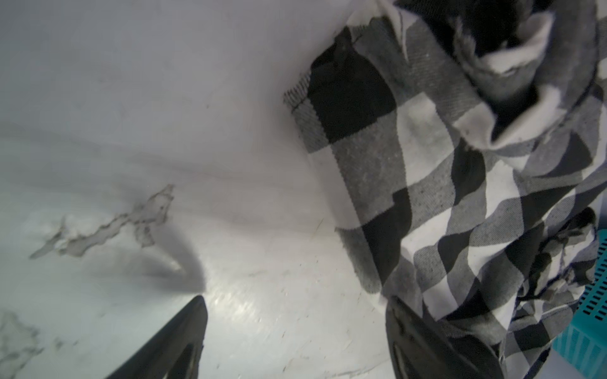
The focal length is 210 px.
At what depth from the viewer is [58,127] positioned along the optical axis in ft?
0.213

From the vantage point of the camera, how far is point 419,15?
0.275ft

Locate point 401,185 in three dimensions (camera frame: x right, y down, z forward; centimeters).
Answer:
(5.2, 0.0, 11.0)

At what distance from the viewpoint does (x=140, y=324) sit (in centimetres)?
9.3

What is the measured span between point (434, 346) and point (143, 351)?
0.089 meters

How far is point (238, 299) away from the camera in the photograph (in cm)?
11.1

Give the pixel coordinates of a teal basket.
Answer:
(591, 296)

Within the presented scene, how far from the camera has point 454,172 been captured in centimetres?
12.8

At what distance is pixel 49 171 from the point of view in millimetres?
67

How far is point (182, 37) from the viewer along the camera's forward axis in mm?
72

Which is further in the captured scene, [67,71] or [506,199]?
[506,199]

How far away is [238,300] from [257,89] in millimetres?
97

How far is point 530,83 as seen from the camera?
0.070 meters

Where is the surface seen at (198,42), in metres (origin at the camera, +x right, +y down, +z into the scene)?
(-0.035, -0.047, 0.074)

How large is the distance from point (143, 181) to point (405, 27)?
0.116 m

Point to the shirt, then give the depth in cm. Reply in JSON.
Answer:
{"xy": [427, 165], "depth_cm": 11.6}

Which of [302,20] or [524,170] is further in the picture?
[524,170]

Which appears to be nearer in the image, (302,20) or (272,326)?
(302,20)

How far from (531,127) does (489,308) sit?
192 millimetres
